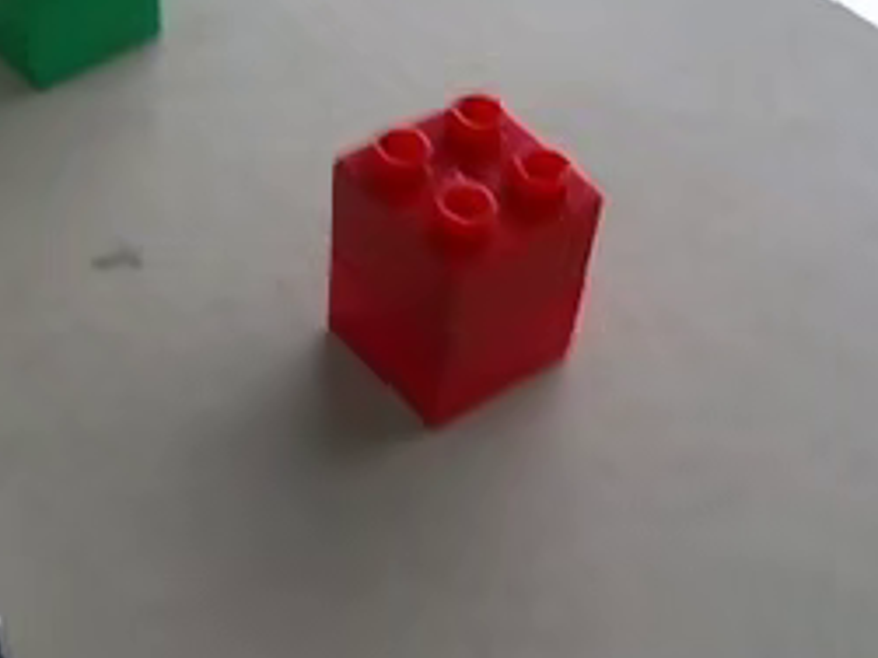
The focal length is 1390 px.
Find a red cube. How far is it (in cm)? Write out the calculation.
Location: (463, 218)
Endpoints: (355, 352), (556, 152)
Size in the image = √((556 − 355)² + (352 − 152)²) = 284 px
True size ≈ 4.5 cm
Depth = focal length × true size / size in the image = 1390 × 4.5 / 284 = 22.0 cm
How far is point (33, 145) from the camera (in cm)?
25.5
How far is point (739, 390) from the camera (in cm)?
22.6
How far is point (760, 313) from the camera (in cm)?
23.6
